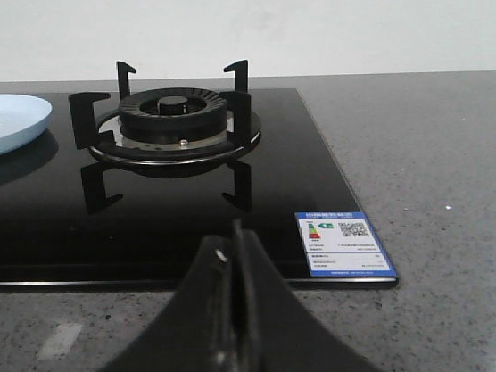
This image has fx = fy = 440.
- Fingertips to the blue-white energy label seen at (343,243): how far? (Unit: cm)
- 16.5 centimeters
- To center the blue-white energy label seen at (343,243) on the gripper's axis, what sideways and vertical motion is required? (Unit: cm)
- 6.9 centimeters right, 7.6 centimeters down
